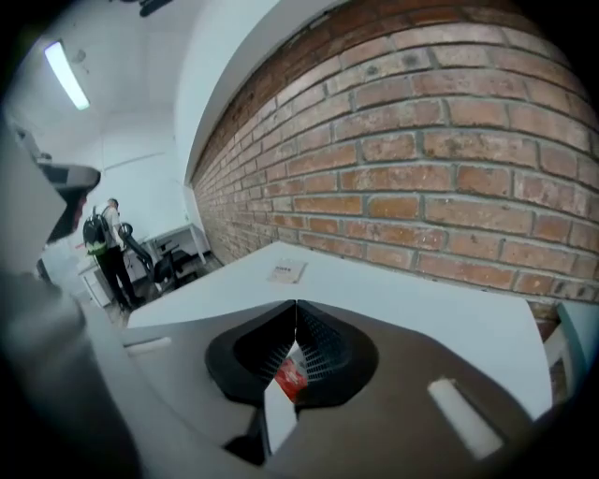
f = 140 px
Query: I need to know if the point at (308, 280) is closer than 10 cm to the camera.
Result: no
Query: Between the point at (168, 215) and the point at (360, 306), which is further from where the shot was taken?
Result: point at (168, 215)
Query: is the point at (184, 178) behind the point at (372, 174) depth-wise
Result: yes
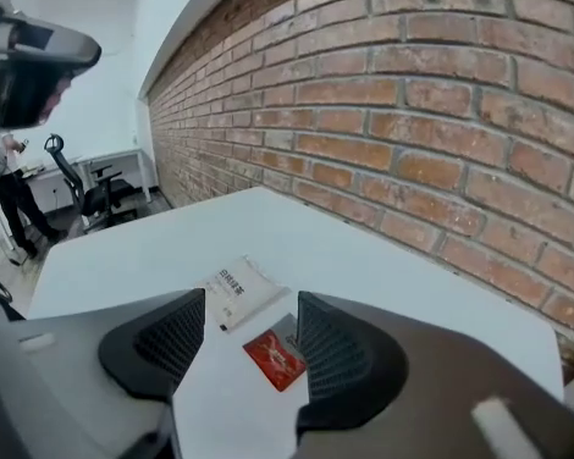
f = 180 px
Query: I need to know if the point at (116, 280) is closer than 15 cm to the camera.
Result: no
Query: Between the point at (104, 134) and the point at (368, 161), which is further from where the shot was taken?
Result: point at (104, 134)
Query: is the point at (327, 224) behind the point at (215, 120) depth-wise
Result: no
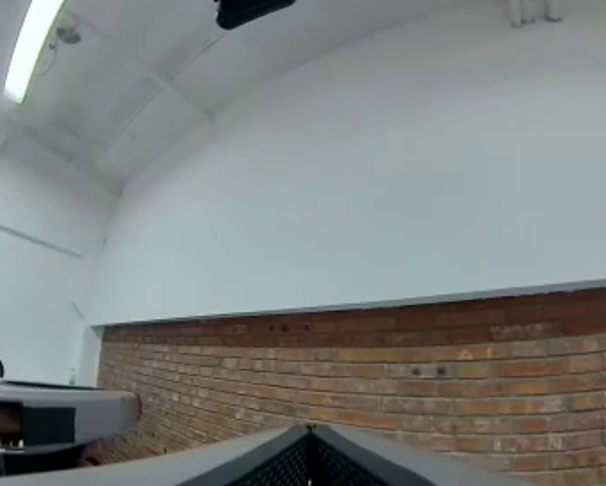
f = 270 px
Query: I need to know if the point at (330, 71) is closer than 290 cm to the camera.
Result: yes
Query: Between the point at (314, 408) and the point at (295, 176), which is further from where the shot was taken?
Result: point at (295, 176)
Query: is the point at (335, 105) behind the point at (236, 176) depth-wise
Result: no
